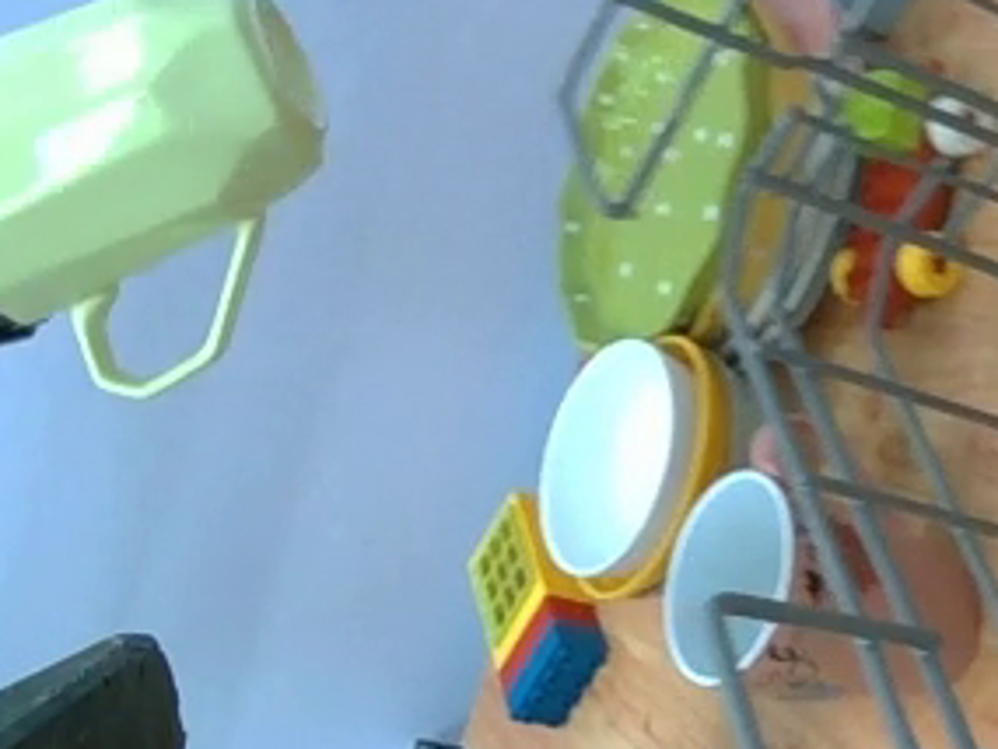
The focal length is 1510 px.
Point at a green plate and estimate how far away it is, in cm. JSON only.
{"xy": [635, 257], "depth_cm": 76.9}
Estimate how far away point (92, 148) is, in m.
0.432
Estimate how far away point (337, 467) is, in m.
0.955
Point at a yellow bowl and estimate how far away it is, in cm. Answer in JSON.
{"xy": [688, 351], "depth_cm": 68.2}
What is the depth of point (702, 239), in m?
0.715
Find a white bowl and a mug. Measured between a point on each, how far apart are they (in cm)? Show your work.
White bowl: at (614, 463), depth ≈ 69.3 cm
Mug: at (110, 134), depth ≈ 43.1 cm
Gap across the image ≈ 16.2 cm
Depth gap = 69.3 − 43.1 = 26.2 cm
Distance = √(gap across the image² + depth gap²) = √(16.2² + 26.2²) = 30.8 cm
